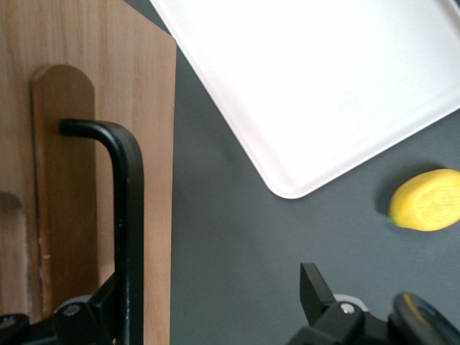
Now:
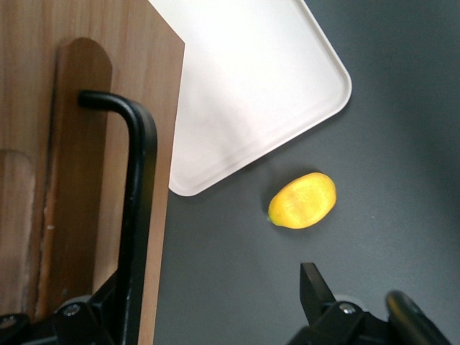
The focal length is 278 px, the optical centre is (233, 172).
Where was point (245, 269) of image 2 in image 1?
[357, 270]
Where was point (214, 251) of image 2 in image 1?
[322, 253]
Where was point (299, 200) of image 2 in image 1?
[433, 201]
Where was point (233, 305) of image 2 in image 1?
hidden
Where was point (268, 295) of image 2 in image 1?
[383, 295]
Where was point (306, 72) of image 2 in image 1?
[432, 55]
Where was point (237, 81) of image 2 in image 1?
[346, 71]
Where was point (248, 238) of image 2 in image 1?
[360, 239]
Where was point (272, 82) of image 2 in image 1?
[389, 69]
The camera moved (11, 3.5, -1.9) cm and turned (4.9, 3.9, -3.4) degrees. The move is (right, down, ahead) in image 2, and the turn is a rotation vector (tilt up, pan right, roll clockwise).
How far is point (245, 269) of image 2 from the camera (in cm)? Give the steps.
In image 1: (357, 270)
Lens distortion: small
Corrected for the turn = (357, 270) rotated by (-4.9, -3.9, 3.4) degrees = (332, 301)
Disparity in x = 332 − 245 = 87 px
Pixels from centre = 332 − 233 = 99 px
Depth = (focal length × move right − pixels from centre × move ahead) / disparity = (278 × 11 − 99 × (-1.9)) / 87 = (3058 − (-188.1)) / 87 = 3246.1 / 87 = 37.3 cm
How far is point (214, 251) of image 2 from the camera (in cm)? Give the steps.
In image 1: (322, 253)
Lens distortion: small
Corrected for the turn = (322, 253) rotated by (-4.9, -3.9, 3.4) degrees = (298, 282)
Disparity in x = 298 − 214 = 84 px
Pixels from centre = 298 − 233 = 65 px
Depth = (focal length × move right − pixels from centre × move ahead) / disparity = (278 × 11 − 65 × (-1.9)) / 84 = (3058 − (-123.5)) / 84 = 3181.5 / 84 = 37.9 cm
